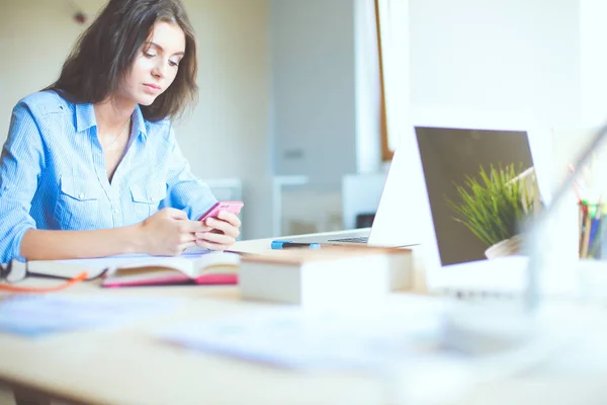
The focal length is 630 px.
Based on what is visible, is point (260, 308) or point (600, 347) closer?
point (600, 347)

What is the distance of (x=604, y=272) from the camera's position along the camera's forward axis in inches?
33.2

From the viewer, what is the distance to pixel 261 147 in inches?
168

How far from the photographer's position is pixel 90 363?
0.47m

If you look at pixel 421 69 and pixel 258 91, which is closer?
pixel 421 69

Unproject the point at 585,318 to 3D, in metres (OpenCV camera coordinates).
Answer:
(0.27, 0.11, 0.60)

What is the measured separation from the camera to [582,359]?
0.48 m

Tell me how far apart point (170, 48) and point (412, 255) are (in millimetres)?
973

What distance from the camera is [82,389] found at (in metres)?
0.42

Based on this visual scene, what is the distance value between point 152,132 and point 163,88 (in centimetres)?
20

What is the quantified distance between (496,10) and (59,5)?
221 cm

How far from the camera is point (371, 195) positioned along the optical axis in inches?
142

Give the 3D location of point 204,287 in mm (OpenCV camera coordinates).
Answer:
(-133, 114, 851)

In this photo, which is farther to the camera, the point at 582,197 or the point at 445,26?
the point at 445,26

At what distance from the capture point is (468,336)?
492 mm

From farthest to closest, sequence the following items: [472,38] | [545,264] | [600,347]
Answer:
[472,38] → [545,264] → [600,347]

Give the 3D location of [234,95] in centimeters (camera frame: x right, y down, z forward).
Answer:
(-46, -70, 413)

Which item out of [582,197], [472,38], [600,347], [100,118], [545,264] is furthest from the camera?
[472,38]

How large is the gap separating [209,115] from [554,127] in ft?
10.2

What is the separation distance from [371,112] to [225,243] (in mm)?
2637

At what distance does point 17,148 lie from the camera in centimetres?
138

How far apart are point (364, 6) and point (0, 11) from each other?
1942mm

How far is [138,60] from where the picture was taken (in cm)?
150
